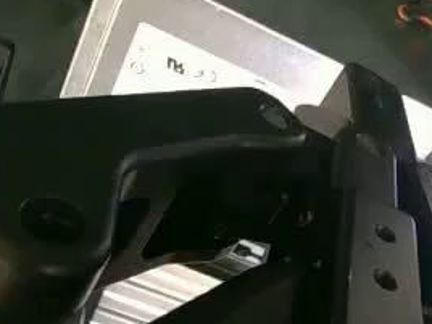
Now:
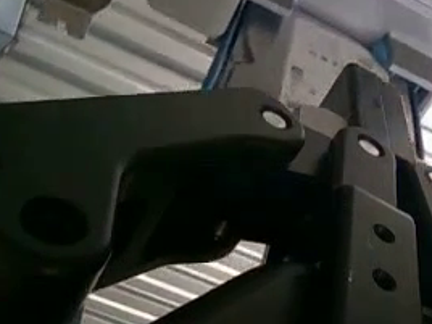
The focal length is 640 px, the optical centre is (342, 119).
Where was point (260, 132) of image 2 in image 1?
on the gripper
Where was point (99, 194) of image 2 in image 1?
on the gripper
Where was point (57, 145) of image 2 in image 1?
on the gripper
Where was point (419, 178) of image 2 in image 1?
on the gripper
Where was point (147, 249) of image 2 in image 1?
on the gripper
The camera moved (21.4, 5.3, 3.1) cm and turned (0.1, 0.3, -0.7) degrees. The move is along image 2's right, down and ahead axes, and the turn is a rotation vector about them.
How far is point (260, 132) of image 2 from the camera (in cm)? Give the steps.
In image 1: it moves with the camera, so can't triangulate
Depth by eye: about 10.4 cm
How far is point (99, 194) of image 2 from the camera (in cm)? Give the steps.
In image 1: it moves with the camera, so can't triangulate
Depth by eye: about 7.6 cm
